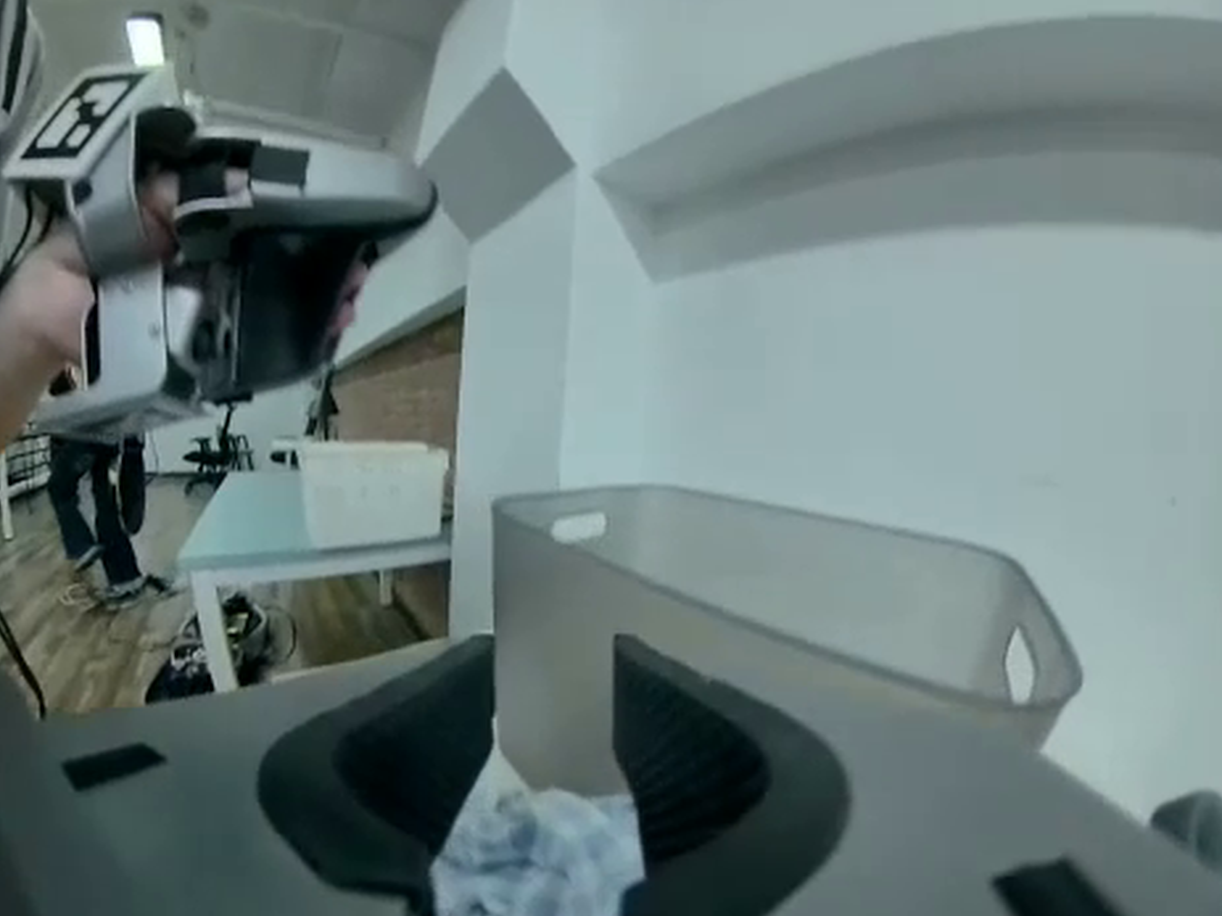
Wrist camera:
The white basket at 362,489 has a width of 30.6 cm.
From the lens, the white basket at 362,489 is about 82.9 cm away.
